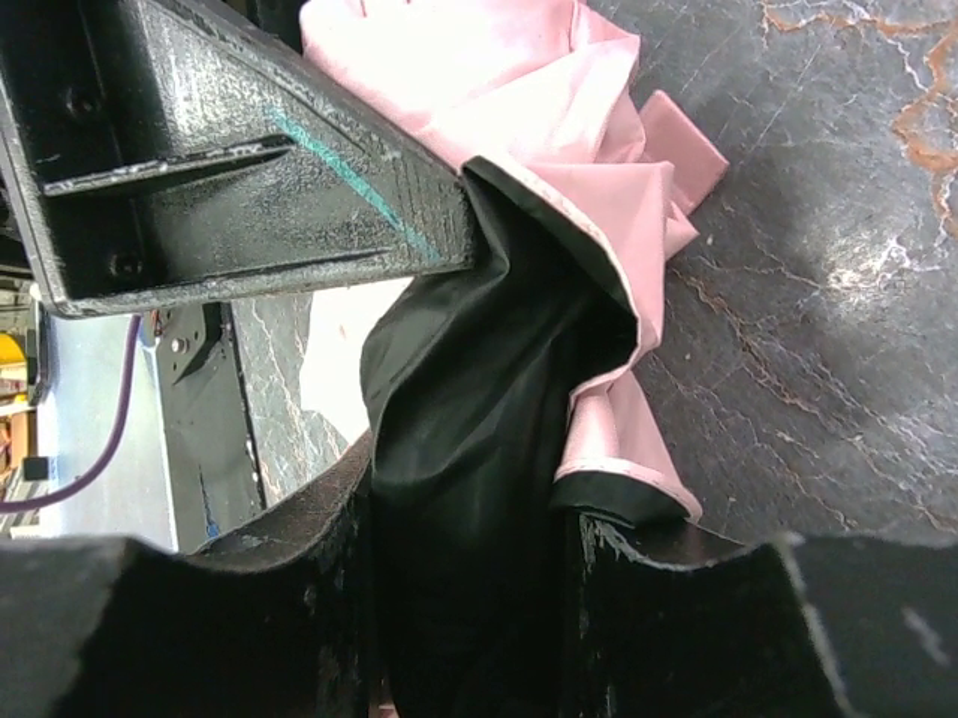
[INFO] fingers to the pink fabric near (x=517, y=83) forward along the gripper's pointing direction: 2.0 centimeters
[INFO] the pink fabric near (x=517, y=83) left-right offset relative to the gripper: right 0.9 centimeters
